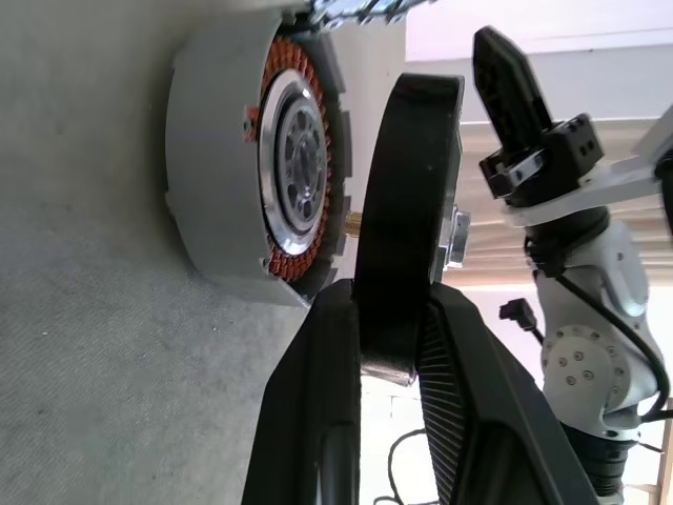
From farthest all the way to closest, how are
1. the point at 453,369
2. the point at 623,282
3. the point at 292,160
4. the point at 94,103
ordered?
the point at 623,282, the point at 292,160, the point at 94,103, the point at 453,369

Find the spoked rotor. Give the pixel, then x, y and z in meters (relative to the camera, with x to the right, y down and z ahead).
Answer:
(404,210), at (0.014, -0.008, 0.081)

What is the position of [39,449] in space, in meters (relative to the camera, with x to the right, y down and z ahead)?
(-0.060, 0.041, 0.084)

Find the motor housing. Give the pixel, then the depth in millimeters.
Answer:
[226,175], 105 millimeters

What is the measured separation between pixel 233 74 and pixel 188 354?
86mm

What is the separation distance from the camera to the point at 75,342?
0.09 meters

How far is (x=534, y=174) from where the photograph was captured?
21.9 cm

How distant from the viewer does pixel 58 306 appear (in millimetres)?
86

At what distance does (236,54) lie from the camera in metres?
0.11

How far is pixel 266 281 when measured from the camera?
4.73 inches

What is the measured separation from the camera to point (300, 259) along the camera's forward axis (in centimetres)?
15.9

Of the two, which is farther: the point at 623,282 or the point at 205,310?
the point at 623,282

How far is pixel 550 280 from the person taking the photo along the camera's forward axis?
23.9cm

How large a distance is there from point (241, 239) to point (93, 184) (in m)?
0.04

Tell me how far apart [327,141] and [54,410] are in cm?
13.3

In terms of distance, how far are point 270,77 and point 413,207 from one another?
6.7 cm

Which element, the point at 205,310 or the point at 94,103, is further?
the point at 205,310

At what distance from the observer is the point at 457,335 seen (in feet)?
0.23

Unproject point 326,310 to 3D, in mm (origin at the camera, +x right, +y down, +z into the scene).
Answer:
(-1, 11, 76)
